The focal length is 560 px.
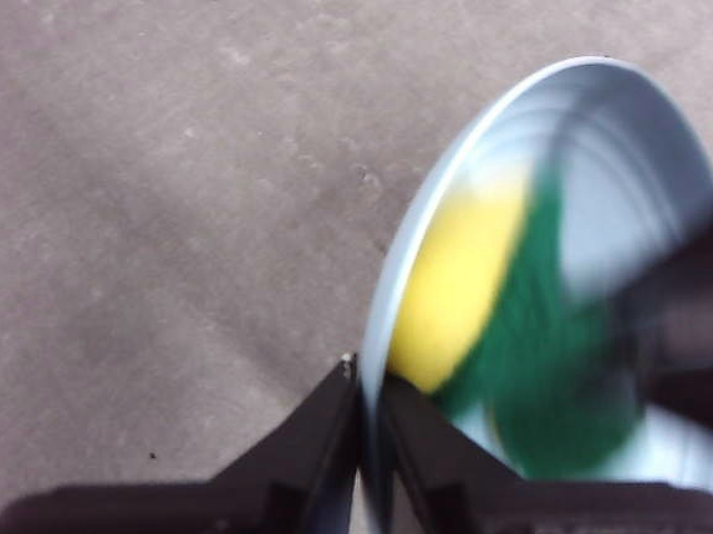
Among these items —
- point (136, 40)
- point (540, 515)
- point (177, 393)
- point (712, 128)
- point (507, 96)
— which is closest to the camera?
point (540, 515)

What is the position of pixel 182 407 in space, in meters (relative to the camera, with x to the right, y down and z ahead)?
(-0.105, 0.085, 0.346)

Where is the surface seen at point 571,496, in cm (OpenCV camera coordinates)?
(2.1, 2.2, 5.6)

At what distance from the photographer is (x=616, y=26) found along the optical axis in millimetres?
525

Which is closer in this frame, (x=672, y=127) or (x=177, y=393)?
(x=672, y=127)

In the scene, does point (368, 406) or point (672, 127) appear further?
point (672, 127)

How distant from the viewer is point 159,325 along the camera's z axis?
362 mm

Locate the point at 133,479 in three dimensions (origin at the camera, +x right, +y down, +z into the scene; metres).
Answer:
(-0.127, 0.121, 0.327)

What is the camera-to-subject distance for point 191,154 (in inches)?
16.23

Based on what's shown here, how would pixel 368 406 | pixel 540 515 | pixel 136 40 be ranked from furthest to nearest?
1. pixel 136 40
2. pixel 368 406
3. pixel 540 515

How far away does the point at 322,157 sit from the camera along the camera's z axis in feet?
1.406

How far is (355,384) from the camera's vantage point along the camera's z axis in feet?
0.376

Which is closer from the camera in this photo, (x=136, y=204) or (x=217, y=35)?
(x=136, y=204)

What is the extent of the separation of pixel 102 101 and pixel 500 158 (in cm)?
35.4

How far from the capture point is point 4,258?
0.365 metres

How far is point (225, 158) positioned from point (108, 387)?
176 mm

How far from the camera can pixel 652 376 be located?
0.184 m

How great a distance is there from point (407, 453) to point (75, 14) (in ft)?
1.557

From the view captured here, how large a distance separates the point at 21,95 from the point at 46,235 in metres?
0.115

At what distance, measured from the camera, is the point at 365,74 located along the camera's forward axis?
0.462m

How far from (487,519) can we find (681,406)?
0.158 metres

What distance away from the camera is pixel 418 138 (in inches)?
17.61

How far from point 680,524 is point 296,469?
0.049m
